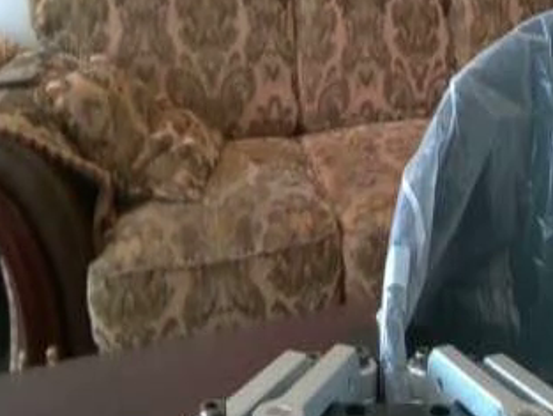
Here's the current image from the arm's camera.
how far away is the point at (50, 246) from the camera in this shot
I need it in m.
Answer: 1.23
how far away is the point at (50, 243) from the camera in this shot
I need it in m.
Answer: 1.23
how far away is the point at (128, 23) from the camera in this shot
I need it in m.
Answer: 1.70
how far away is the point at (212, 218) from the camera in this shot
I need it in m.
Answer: 1.29
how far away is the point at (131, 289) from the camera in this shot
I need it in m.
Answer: 1.23
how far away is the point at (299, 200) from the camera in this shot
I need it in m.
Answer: 1.33
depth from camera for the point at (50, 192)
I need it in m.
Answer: 1.22
